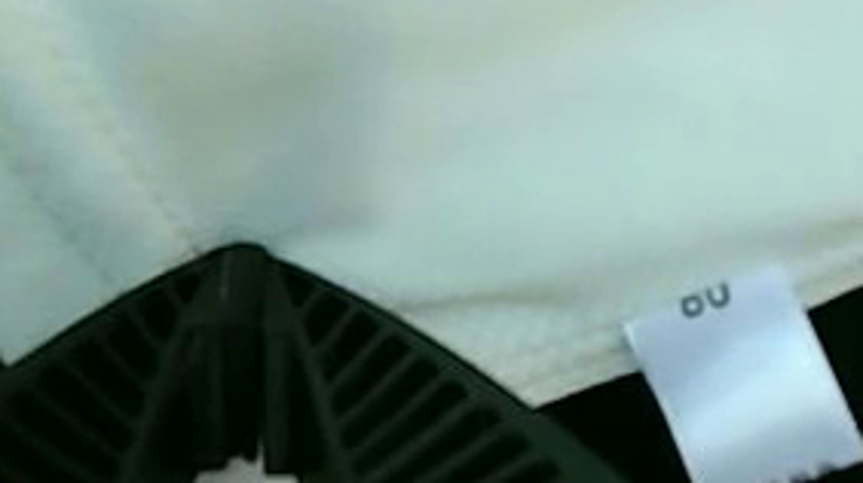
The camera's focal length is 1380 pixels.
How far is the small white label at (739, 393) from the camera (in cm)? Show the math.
Physical size ~ 1.8 cm
Opposite edges: (668, 426), (824, 355)
Size in pixels = sqrt((824 - 668)**2 + (426 - 355)**2) = 171 px
Distance = focal length * physical size / size in pixels = 1380 * 1.8 / 171 = 14.5 cm
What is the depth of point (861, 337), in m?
0.146
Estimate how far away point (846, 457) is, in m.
0.147
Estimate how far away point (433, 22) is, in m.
0.138
